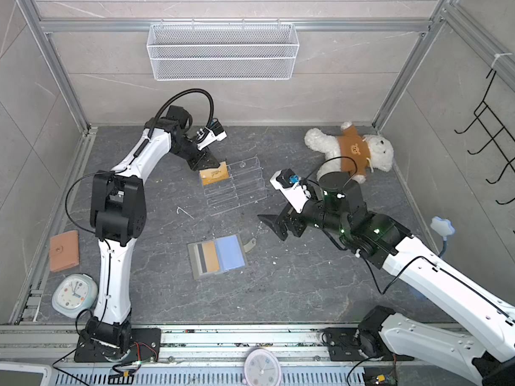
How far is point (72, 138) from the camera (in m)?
1.205
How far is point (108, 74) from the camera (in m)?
1.084
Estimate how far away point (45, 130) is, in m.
1.012
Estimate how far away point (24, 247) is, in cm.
89.6
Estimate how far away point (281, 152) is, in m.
1.150
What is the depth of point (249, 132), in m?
1.212
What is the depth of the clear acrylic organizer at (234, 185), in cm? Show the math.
Actual size ≈ 13.8 cm
Opposite edges: (227, 165), (241, 205)
Size in the image = √((241 − 227)² + (205 − 165)²) = 42 px
Focal length ≈ 310 px
Depth = focal length × actual size / size in the image = 310 × 13.8 / 42 = 101.9 cm
